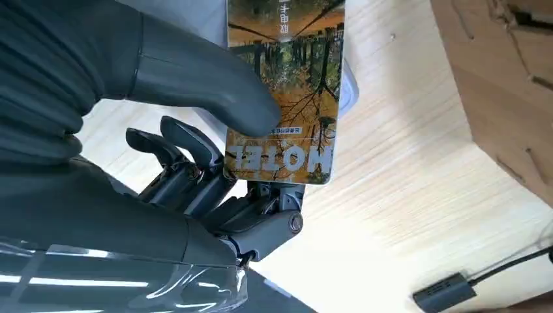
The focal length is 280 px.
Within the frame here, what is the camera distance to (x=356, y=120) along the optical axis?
21.0cm

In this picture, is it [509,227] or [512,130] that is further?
[509,227]

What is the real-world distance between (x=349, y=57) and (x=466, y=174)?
167 millimetres

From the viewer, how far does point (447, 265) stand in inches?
13.72

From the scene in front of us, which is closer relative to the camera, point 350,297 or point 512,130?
point 512,130

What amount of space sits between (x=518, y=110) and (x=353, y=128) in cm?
9.7

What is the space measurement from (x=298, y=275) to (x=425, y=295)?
17.7 cm

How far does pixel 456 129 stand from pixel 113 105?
0.26 m

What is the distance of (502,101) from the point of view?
157 millimetres

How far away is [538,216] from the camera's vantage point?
0.31m

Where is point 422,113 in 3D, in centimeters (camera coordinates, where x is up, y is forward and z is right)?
(3.5, 21.3, 11.0)

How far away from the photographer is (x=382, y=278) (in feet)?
1.14

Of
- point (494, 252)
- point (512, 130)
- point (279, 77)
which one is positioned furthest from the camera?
point (494, 252)

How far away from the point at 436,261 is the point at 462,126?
19.7 centimetres

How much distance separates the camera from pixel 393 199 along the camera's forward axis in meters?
0.27

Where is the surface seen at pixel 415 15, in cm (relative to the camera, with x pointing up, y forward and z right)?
(8.8, 17.1, 8.4)

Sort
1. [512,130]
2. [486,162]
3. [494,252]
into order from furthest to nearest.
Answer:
[494,252], [486,162], [512,130]

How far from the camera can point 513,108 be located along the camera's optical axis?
0.15m

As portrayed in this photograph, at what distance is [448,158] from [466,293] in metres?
0.23

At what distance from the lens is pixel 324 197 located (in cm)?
25.6

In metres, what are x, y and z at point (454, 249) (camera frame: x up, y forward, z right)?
(-0.107, 0.330, 0.210)

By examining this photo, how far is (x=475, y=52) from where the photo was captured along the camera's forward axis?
0.15 metres
